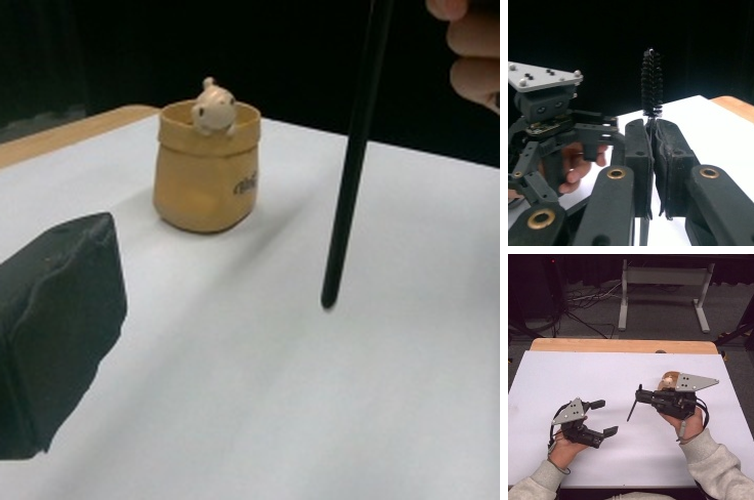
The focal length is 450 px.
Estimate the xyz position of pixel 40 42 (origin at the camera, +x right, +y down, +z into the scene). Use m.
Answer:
(-0.964, -0.963, 2.174)

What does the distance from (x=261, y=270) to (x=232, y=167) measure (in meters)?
0.074

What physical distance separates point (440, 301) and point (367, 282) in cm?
4.8

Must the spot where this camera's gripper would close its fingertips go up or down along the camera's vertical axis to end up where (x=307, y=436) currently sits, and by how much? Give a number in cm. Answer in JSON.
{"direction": "down", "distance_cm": 7.5}

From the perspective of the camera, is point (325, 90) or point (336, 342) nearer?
point (336, 342)

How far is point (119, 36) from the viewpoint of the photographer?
3.961 ft

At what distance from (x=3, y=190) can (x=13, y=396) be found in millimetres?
364

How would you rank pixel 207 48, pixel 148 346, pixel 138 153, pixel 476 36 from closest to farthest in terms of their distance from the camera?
1. pixel 476 36
2. pixel 148 346
3. pixel 138 153
4. pixel 207 48

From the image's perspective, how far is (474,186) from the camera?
17.07 inches

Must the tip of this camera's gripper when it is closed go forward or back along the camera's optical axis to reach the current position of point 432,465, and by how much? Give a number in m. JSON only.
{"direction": "forward", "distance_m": 0.072}

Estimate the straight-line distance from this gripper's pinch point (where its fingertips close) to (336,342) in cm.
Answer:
14.4

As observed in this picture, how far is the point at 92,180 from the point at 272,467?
307 mm

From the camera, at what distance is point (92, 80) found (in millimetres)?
1359

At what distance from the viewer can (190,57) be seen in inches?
42.06

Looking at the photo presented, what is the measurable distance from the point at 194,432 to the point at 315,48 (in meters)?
0.808

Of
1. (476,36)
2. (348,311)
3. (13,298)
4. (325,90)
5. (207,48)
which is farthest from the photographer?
(207,48)

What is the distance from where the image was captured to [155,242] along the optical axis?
0.324 meters

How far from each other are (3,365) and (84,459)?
0.474 ft

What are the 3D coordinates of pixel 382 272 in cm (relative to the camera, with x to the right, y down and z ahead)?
(9.1, 1.5, 30.3)

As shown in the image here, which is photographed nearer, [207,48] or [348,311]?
[348,311]

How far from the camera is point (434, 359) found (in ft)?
0.770

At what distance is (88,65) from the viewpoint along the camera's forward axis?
1.345 meters

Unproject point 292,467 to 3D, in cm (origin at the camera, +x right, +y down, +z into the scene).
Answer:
(1.8, 8.9, 18.3)

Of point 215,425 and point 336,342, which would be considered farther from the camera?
point 336,342

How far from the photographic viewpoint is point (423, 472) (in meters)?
0.181

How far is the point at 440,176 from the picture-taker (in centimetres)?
45.0

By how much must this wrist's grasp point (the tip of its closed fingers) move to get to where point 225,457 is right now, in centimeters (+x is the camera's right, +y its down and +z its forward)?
(-3.1, 7.9, 7.6)
